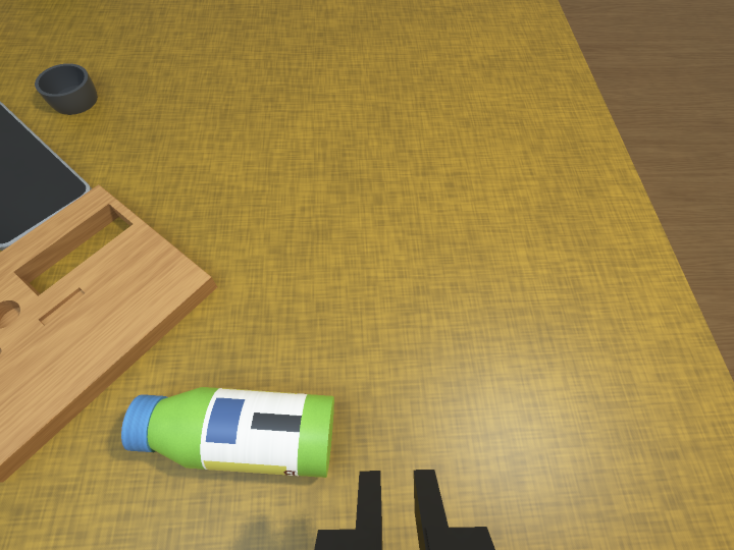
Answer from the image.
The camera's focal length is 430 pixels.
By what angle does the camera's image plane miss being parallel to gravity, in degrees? 62°
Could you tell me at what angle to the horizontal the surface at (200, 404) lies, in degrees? 23°
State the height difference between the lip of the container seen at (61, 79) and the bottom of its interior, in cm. 2 cm
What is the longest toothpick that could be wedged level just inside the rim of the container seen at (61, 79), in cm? 4 cm
